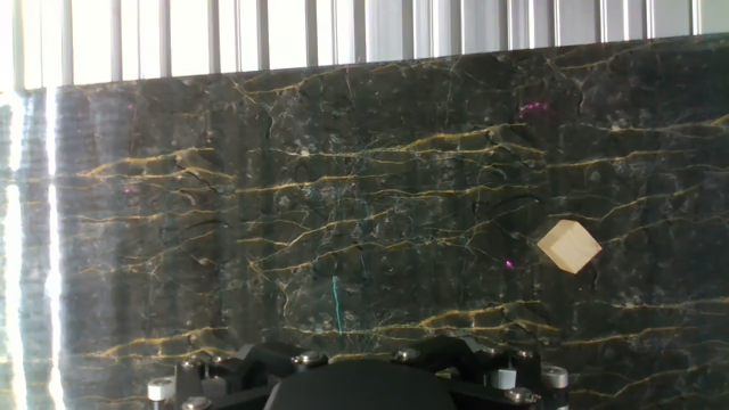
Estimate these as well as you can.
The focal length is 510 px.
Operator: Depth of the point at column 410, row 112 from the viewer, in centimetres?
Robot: 41.1 centimetres
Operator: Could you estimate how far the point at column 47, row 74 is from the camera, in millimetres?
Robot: 410 millimetres
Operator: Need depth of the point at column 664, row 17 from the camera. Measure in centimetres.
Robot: 42.0 centimetres
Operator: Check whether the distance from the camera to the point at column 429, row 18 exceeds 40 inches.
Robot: no
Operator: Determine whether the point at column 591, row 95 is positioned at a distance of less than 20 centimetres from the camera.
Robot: no
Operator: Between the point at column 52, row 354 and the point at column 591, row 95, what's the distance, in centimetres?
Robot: 47.5 centimetres
